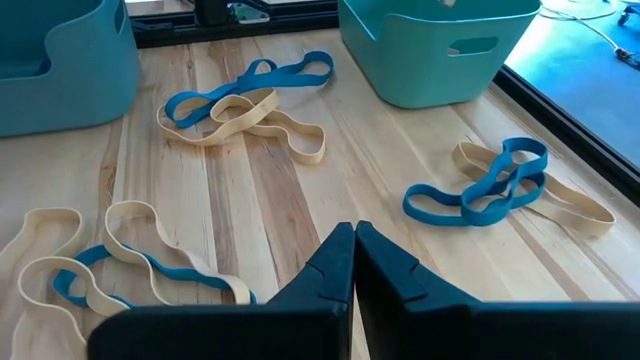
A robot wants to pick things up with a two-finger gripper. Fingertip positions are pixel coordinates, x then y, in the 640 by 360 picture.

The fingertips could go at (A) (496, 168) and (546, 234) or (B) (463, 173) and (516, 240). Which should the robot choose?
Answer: B

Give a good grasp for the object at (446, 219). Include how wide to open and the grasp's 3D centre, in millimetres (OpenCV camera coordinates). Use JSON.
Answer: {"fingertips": [[475, 171], [514, 215]], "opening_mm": 59, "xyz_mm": [166, 12, 320]}

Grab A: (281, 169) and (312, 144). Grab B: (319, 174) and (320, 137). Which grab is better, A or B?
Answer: A

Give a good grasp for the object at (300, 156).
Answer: [[277, 147], [333, 163]]

